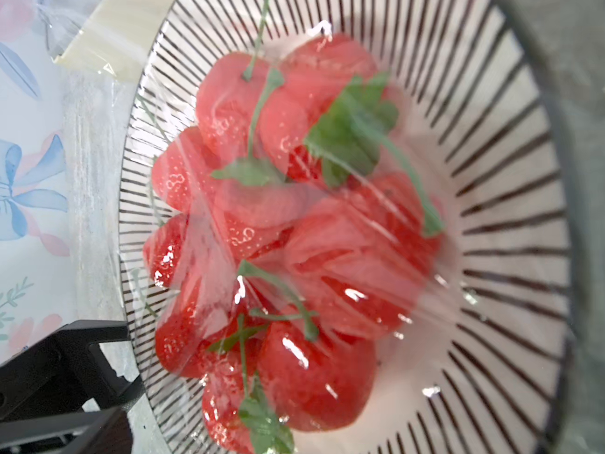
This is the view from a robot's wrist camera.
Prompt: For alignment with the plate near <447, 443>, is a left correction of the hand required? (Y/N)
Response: N

